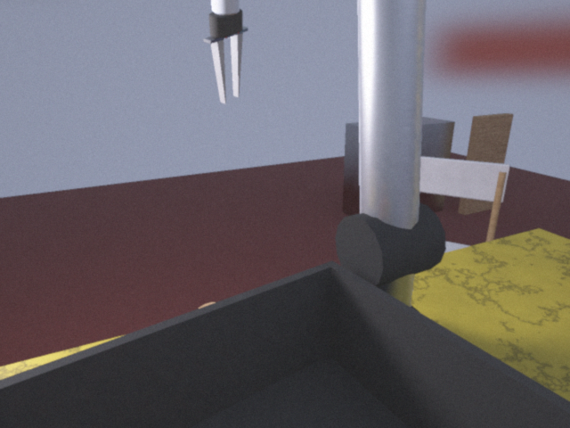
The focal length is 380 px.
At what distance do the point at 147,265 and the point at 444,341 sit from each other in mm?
2548

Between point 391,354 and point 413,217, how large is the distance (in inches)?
5.35

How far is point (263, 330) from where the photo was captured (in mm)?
377

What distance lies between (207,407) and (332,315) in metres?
0.156

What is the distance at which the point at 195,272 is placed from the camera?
2499 millimetres

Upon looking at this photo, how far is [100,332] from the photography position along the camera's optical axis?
1.948m

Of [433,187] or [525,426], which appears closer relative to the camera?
[525,426]

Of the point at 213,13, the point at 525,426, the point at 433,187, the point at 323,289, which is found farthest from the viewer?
the point at 433,187

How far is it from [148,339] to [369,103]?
28.7cm

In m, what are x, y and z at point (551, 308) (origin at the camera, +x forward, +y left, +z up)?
(0.529, -0.369, -0.131)

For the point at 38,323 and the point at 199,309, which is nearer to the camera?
the point at 199,309

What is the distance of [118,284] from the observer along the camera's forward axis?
237.2 cm

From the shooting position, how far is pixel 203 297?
2226 millimetres

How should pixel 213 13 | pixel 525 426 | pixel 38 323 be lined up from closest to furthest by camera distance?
pixel 525 426, pixel 213 13, pixel 38 323

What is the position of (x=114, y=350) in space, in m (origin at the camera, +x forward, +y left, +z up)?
(0.295, 0.132, -0.105)

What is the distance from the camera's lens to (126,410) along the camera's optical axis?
1.039ft

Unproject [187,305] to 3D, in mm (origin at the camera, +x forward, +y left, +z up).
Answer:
(2153, 548, -513)

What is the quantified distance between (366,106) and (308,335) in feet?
0.809

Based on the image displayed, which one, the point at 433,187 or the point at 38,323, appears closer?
the point at 433,187

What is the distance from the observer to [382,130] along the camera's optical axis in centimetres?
36.4

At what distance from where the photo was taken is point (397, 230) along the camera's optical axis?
0.385 m

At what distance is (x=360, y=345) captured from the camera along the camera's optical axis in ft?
1.285

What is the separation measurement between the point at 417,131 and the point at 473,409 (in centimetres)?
24.1
